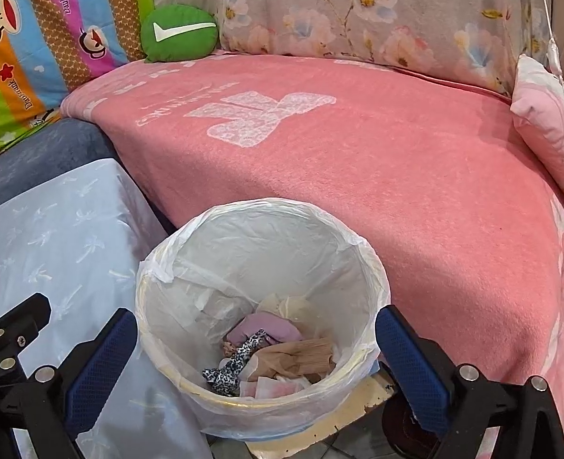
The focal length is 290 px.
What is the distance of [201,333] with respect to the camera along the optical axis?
1.286 feet

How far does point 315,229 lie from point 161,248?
0.181 m

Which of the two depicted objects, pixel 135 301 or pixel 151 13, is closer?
pixel 135 301

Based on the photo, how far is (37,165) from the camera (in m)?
0.614

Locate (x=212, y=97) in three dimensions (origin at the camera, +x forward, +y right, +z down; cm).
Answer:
(61.1, -15.4, -30.0)

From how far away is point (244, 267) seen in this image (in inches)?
16.60

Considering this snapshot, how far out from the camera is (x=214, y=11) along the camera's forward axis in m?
1.006

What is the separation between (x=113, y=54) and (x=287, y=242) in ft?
3.849

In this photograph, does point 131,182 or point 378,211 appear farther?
point 131,182

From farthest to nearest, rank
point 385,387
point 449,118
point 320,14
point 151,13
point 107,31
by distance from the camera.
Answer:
1. point 151,13
2. point 107,31
3. point 320,14
4. point 449,118
5. point 385,387

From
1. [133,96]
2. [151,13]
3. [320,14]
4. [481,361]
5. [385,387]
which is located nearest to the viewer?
[481,361]

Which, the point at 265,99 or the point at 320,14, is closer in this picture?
the point at 265,99

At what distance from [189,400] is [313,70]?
816 mm

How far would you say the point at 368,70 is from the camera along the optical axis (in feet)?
2.452

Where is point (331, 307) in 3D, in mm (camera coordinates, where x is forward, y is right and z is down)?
(389, 69, 105)

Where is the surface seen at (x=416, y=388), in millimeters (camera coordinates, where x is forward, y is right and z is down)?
(77, 44, 50)

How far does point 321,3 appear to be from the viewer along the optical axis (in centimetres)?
73.9

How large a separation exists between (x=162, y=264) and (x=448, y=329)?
1.079 ft

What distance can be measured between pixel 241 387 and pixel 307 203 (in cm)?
24.9

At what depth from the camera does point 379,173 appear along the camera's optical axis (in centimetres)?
36.9

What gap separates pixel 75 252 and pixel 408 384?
407 mm

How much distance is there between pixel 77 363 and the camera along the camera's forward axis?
0.219 feet

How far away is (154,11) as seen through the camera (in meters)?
0.968
